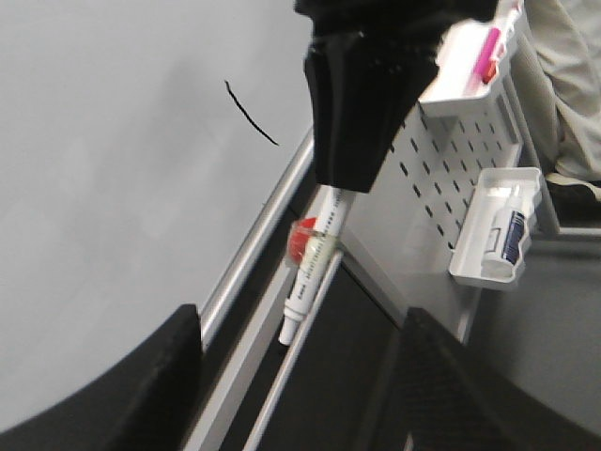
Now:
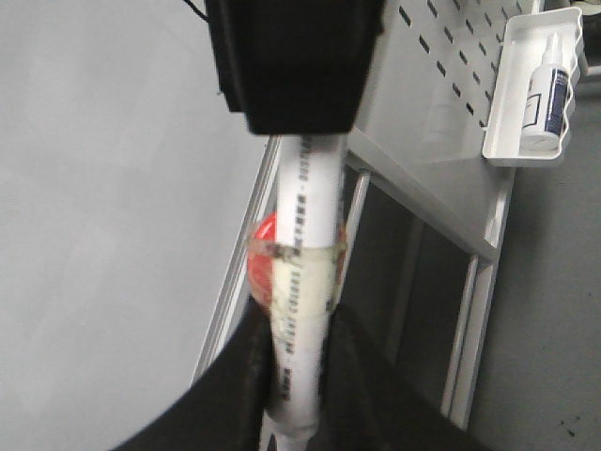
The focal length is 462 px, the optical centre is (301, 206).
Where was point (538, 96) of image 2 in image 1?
[498, 229]
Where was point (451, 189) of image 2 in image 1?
[417, 293]
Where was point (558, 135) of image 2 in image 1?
[513, 264]
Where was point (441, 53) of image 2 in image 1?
[420, 181]
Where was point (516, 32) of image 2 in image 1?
[487, 180]
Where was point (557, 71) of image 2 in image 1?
[516, 213]
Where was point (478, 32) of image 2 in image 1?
[454, 173]
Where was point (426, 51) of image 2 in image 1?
[406, 175]
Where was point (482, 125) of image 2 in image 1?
[450, 247]
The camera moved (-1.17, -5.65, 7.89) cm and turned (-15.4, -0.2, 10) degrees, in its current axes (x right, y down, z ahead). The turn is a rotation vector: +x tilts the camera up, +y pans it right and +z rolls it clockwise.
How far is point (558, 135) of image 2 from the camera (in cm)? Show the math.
Same point in image 1: (513, 264)
Lens distortion: small
Corrected for the turn = (513, 264) rotated by (15.4, 0.2, -10) degrees = (514, 101)
Disparity in x = 514 - 558 = -44 px
Pixels from centre = 514 - 301 = 213 px
Depth = (focal length × move right - pixels from centre × move ahead) / disparity = (462 × (-1.17) - 213 × 7.89) / (-44) = (-540.54 - 1680.57) / (-44) = -2221.11 / (-44) = 50.5 cm
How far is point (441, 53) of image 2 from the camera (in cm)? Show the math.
Same point in image 1: (420, 181)
Lens distortion: small
Corrected for the turn = (420, 181) rotated by (15.4, 0.2, -10) degrees = (411, 30)
Disparity in x = 411 - 441 = -30 px
Pixels from centre = 411 - 301 = 110 px
Depth = (focal length × move right - pixels from centre × move ahead) / disparity = (462 × (-1.17) - 110 × 7.89) / (-30) = (-540.54 - 867.9) / (-30) = -1408.44 / (-30) = 46.9 cm
